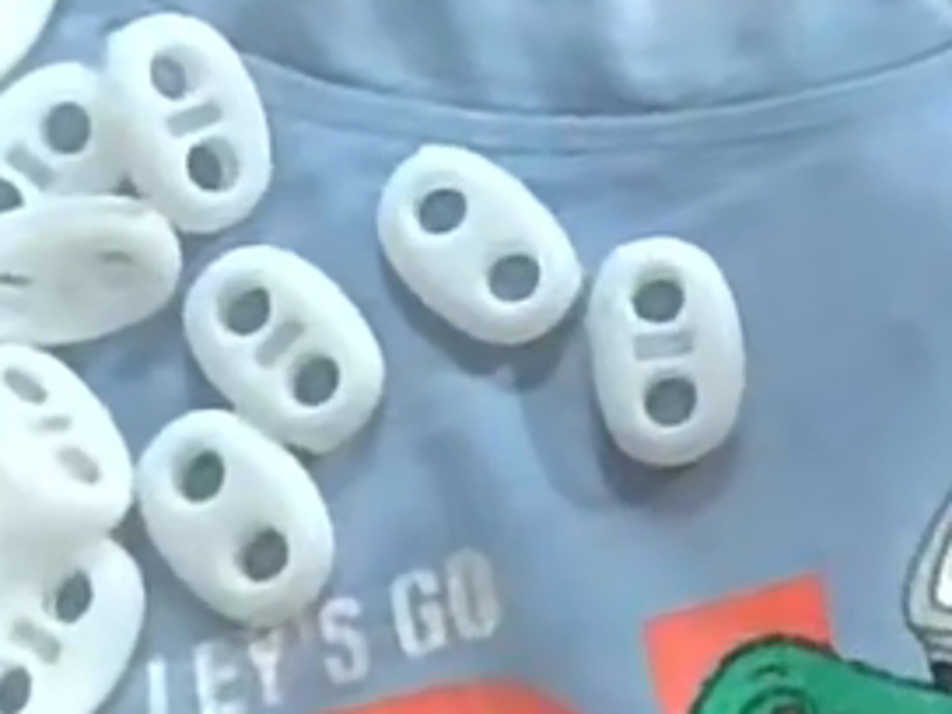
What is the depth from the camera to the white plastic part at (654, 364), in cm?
19.9
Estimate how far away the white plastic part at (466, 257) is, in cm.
20.1
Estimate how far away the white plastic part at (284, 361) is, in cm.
19.8
